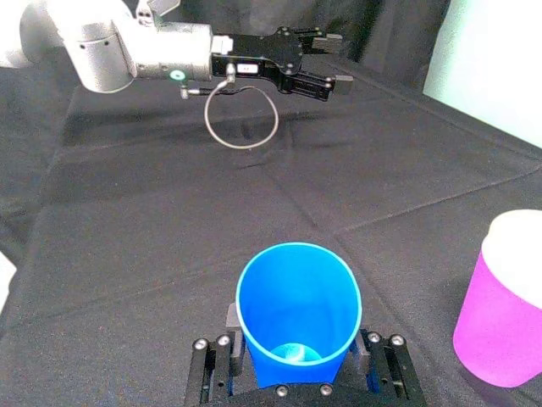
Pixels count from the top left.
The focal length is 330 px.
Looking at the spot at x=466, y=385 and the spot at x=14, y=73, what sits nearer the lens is the spot at x=466, y=385.
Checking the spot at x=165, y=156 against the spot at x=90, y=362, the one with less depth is the spot at x=90, y=362.
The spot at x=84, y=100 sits 0.582 m from the camera.
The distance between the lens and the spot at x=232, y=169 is 0.401 m.
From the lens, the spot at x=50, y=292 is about 0.259 m away.
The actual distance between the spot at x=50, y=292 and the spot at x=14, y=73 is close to 0.772 m.
